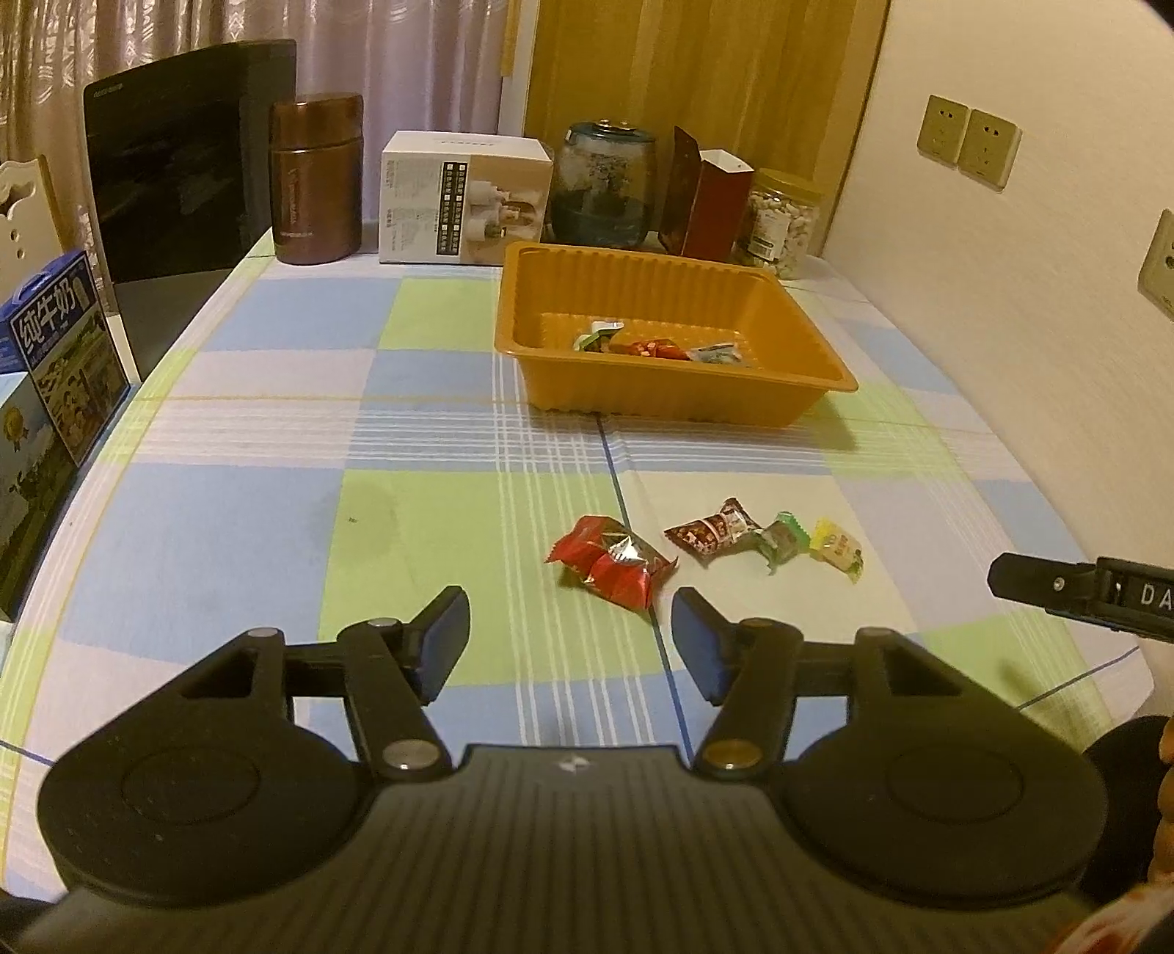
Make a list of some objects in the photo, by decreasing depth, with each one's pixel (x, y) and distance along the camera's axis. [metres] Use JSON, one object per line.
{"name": "clear plastic jar", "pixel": [780, 219], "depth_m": 0.627}
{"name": "dark red box", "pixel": [705, 205], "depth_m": 0.588}
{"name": "dark glass jar", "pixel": [602, 195], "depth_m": 0.576}
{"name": "black monitor", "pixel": [177, 146], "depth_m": 0.551}
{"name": "white cardboard box", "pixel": [461, 198], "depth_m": 0.521}
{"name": "orange plastic basket", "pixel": [550, 295], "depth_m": 0.504}
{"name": "brown cylindrical canister", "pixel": [316, 142], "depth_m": 0.456}
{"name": "red candy wrapper", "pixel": [659, 348], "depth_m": 0.451}
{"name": "green wrapped candy", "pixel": [596, 340], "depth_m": 0.434}
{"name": "yellow wrapped candy", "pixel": [830, 543], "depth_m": 0.318}
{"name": "green wrapped candy", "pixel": [784, 539], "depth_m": 0.317}
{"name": "brown wrapped candy", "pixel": [720, 532], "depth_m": 0.312}
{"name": "red candy wrapper", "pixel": [611, 561], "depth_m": 0.280}

